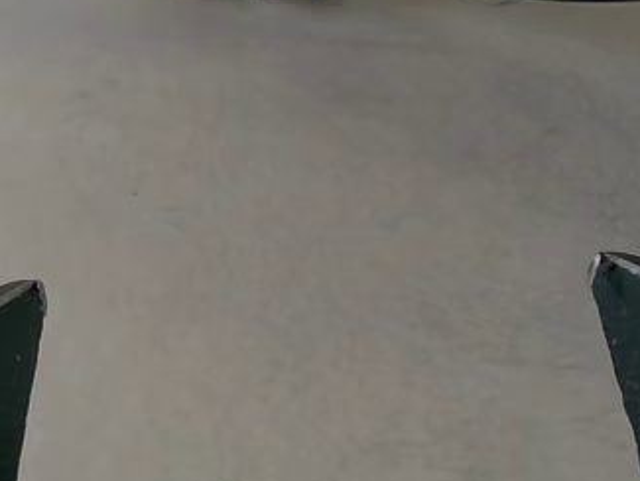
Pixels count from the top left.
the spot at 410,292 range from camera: 27 centimeters
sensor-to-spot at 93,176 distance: 31 centimeters
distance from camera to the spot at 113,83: 35 centimeters
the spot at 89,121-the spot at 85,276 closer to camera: the spot at 85,276
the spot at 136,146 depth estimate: 32 centimeters
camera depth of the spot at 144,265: 28 centimeters
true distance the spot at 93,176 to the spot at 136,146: 2 centimeters
